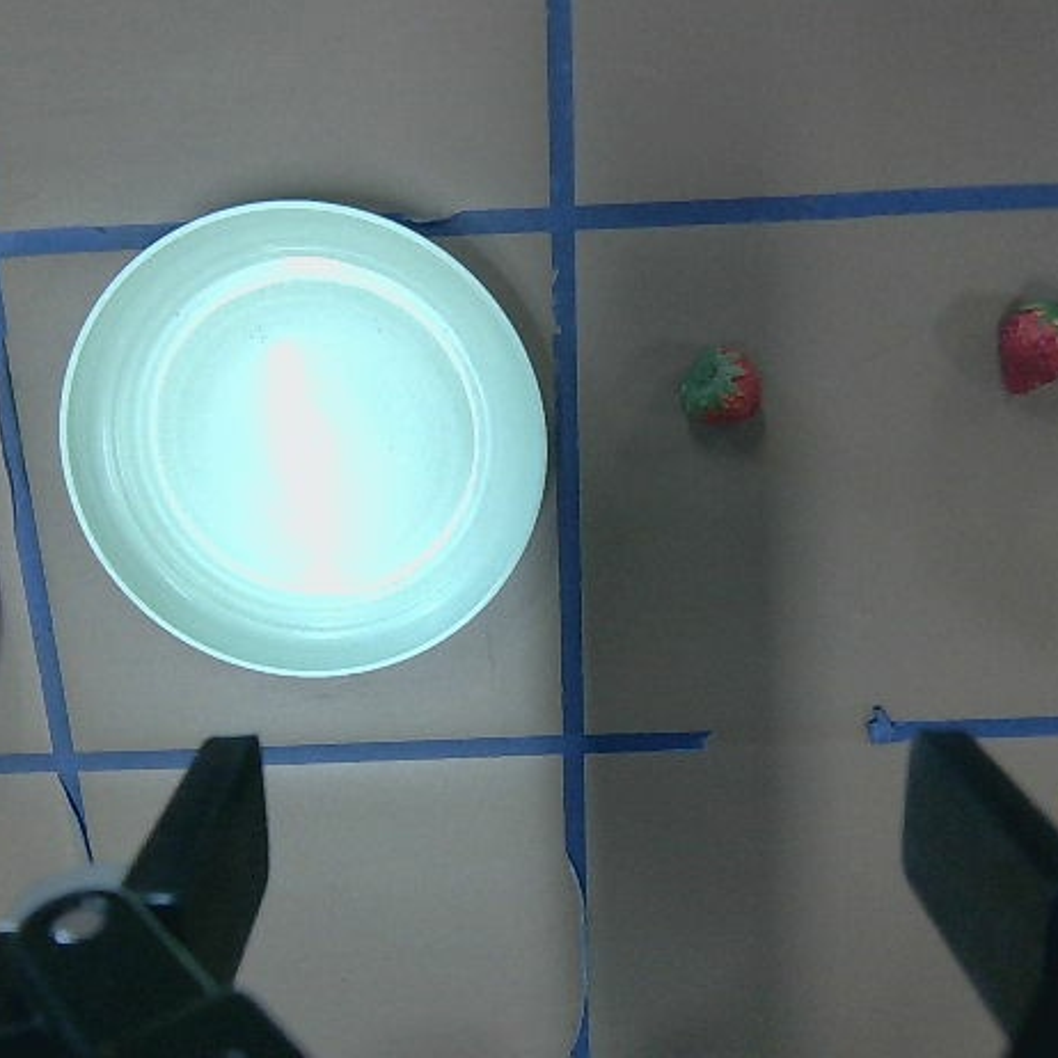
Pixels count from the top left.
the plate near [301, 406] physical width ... 19.6 cm
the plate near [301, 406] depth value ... 44.8 cm
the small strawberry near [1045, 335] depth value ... 42.0 cm
